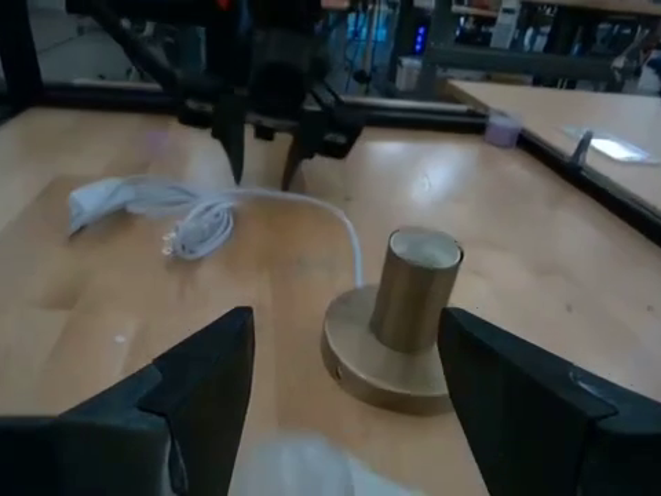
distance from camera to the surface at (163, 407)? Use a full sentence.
Relative to the camera, the surface at (163, 407) sits at a depth of 6.0 centimetres.

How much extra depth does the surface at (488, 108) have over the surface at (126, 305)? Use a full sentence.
The depth gap between the surface at (126, 305) and the farther surface at (488, 108) is 64.0 centimetres.

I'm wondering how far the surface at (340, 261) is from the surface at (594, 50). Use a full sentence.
A string stretched from the surface at (594, 50) to the surface at (340, 261) would measure 307.7 centimetres.

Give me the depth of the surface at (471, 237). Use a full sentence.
Along the camera's viewing axis, the surface at (471, 237) is 43.7 centimetres out.

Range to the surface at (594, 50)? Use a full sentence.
Along the camera's viewing axis, the surface at (594, 50) is 275.1 centimetres out.

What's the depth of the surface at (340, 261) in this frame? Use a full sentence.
The surface at (340, 261) appears at a camera distance of 37.2 centimetres.

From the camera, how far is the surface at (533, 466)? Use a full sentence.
The distance between the lens and the surface at (533, 466) is 7.2 centimetres.

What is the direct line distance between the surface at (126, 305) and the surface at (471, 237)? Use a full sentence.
The actual distance between the surface at (126, 305) and the surface at (471, 237) is close to 31.0 centimetres.

